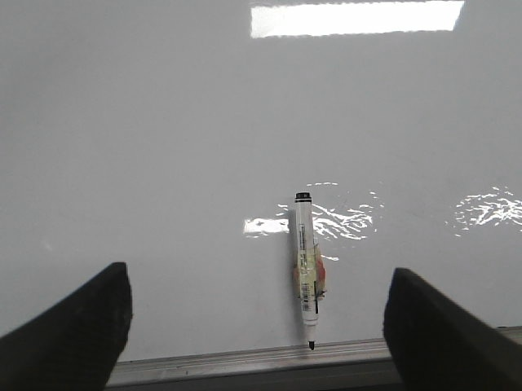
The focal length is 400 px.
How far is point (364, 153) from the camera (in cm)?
40.9
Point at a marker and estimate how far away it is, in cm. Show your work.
Location: (307, 269)
Edges: (301, 192), (313, 350)
Size in pixels = √((313 − 301)² + (350 − 192)²) = 158 px
True size ≈ 13.8 cm
Distance from the camera = focal length × true size / size in pixels = 400 × 13.8 / 158 = 34.9 cm
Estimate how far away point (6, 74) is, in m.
0.390
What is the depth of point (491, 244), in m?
0.405
